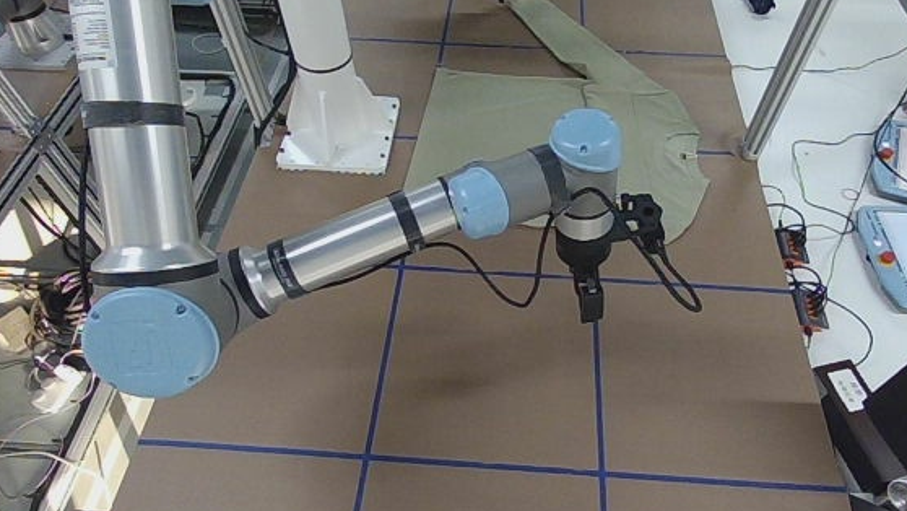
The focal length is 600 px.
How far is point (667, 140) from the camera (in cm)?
147.3
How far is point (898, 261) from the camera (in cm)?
135.1
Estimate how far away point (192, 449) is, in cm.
103.0
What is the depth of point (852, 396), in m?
1.122
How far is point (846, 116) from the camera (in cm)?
170.2
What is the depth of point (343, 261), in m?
0.749
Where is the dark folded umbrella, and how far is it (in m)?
(761, 2), 1.960 m
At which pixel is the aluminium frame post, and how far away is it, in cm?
(820, 20), 113.4 cm
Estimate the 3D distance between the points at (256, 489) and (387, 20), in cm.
138.1
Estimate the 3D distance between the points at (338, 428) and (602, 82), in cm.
112.7
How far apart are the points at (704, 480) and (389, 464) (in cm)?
52.9
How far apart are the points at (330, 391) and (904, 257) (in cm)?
127.7
